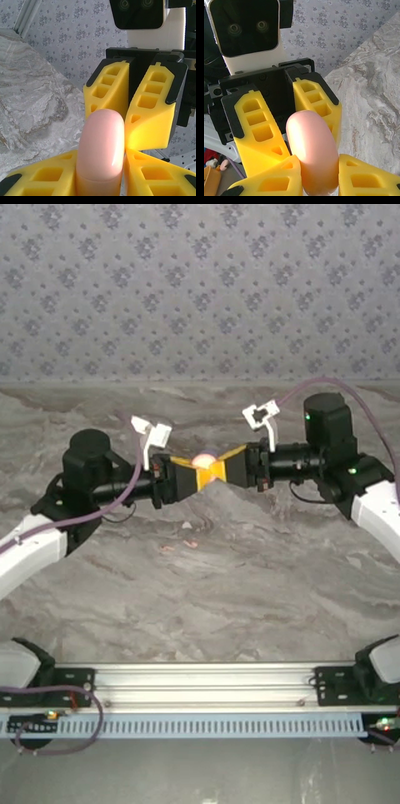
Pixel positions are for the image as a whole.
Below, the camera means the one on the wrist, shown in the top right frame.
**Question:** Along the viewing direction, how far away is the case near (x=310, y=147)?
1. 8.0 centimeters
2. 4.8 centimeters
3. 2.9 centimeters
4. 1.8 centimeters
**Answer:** 1. 8.0 centimeters

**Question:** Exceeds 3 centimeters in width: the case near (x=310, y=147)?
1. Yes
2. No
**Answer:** 2. No

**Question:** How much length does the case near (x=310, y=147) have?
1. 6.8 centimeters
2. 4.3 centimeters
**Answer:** 2. 4.3 centimeters

